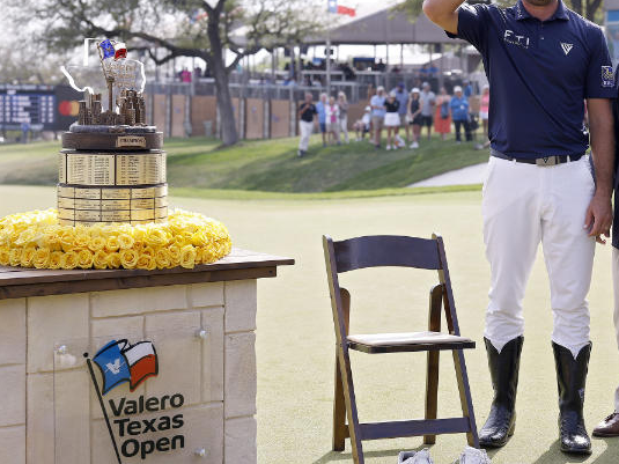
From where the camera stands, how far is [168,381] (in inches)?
185

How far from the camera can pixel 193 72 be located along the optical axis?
180 ft

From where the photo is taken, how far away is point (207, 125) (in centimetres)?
5473

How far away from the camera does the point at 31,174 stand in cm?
4549

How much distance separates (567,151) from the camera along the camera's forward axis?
223 inches

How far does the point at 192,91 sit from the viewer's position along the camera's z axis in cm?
5481

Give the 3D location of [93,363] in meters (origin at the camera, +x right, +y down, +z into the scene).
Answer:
(-0.79, 0.48, 4.49)

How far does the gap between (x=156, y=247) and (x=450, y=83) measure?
4363cm

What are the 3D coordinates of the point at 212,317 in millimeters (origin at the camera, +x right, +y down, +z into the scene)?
(-377, 332, 4770)

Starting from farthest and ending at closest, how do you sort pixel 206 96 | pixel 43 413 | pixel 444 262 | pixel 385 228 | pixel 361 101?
pixel 206 96, pixel 361 101, pixel 385 228, pixel 444 262, pixel 43 413

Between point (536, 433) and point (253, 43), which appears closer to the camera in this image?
point (536, 433)

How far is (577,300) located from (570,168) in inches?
24.9

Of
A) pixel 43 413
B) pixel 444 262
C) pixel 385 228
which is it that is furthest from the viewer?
pixel 385 228

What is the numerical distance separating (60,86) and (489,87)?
53289mm

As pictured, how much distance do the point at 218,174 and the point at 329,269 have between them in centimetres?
3565

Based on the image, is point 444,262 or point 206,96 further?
point 206,96

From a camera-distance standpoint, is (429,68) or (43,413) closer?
(43,413)

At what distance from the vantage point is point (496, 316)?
5.91 metres

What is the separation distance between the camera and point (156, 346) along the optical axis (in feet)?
15.2

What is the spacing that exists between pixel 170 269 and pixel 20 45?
4376cm

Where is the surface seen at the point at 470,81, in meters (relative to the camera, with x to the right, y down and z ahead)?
(6.01, -5.63, 46.04)

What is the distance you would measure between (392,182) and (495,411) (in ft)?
86.1

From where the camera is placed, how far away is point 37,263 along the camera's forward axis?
4426 millimetres
